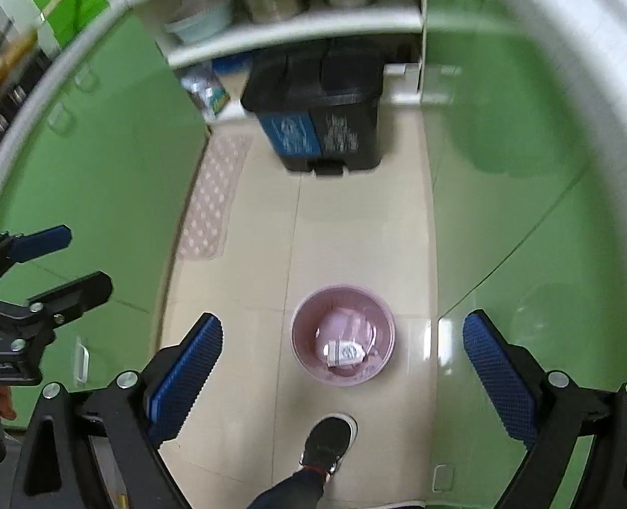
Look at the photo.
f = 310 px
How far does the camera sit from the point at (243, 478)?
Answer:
78.6 centimeters
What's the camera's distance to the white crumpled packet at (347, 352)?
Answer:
75.6 centimeters
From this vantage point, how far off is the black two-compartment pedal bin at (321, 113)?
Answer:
78.2 centimeters
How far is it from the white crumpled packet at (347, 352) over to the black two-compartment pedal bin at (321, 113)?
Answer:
64.1 centimeters
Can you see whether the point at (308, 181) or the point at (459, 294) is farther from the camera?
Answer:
The point at (308, 181)
